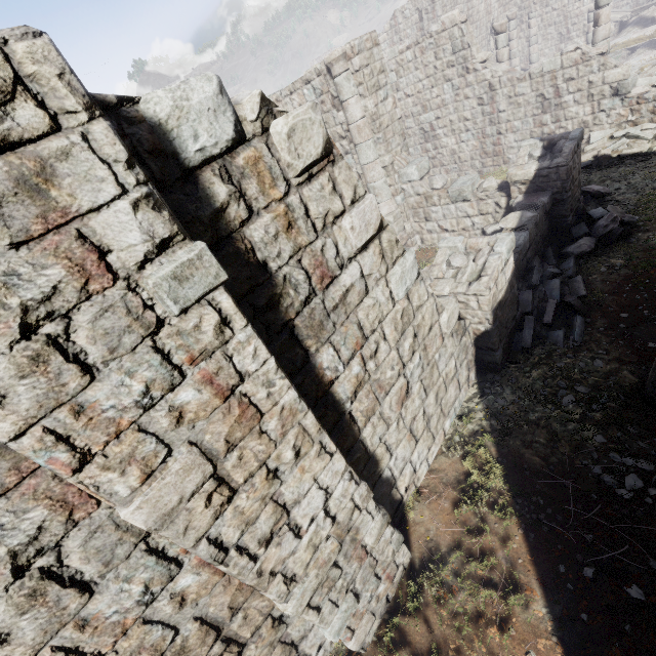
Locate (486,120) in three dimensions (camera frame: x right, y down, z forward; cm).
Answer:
(672, -881, 1392)

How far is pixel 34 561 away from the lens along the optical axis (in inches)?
76.4

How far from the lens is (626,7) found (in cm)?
2767

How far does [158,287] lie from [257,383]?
0.97 metres

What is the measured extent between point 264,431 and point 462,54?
54.7 ft

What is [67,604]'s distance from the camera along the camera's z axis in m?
2.09

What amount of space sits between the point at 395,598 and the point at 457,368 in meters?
3.62

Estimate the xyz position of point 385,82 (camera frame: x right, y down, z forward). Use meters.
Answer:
(1.76, -7.46, 9.96)

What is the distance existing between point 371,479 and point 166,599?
2.64 metres

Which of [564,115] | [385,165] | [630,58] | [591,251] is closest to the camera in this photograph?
[591,251]

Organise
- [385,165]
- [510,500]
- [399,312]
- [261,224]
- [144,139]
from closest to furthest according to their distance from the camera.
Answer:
[144,139] → [261,224] → [399,312] → [510,500] → [385,165]

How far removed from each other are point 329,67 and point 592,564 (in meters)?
12.0

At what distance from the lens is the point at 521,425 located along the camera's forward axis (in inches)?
217

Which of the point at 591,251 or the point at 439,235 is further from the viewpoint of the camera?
the point at 439,235

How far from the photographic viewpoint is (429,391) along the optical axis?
5332mm

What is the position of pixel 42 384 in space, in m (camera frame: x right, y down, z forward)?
(-1.34, 0.27, 1.54)

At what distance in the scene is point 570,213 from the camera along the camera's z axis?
8.50 m

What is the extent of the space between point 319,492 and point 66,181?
2944mm

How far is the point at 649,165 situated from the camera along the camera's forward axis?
10.1 meters

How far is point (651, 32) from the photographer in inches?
717

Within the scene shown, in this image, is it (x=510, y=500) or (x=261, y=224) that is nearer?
(x=261, y=224)

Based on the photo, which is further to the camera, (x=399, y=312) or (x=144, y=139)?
(x=399, y=312)

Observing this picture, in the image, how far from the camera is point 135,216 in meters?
1.71
